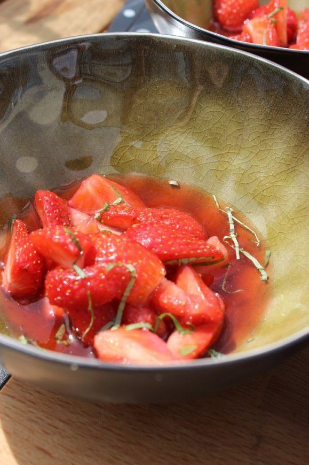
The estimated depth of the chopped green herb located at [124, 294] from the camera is 23.6 centimeters.
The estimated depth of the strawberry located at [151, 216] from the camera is 27.0 centimeters.
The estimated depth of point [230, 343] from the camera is 24.5 centimeters.
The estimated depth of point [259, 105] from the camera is 28.8 centimeters.
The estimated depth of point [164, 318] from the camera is 24.3 centimeters.
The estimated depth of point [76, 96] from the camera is 29.4 centimeters.
